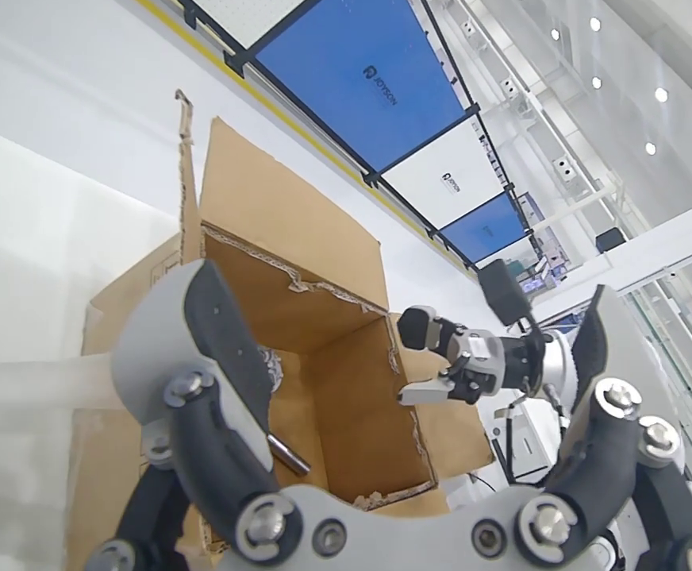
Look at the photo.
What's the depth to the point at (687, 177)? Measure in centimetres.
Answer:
634.3 cm
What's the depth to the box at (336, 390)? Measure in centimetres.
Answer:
55.6 cm
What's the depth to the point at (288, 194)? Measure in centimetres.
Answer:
43.7 cm
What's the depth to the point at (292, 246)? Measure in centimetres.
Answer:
41.3 cm
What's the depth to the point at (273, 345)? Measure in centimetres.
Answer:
55.7 cm
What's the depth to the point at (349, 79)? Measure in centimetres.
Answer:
246.6 cm
